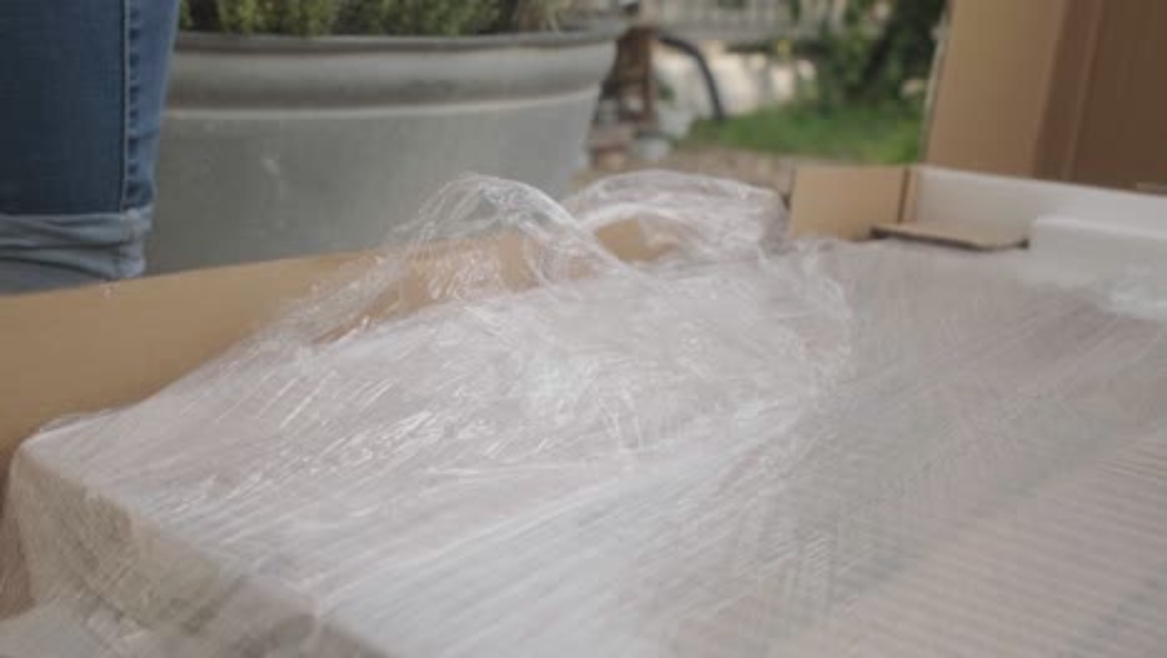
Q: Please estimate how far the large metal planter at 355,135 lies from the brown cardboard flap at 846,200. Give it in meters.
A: 0.63 m
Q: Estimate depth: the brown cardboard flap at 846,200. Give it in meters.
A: 2.15 m
